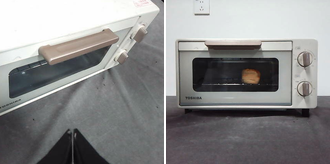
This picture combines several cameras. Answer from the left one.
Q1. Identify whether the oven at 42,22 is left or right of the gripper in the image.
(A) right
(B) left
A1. (B)

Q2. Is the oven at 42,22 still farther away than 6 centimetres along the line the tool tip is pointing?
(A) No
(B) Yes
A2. (B)

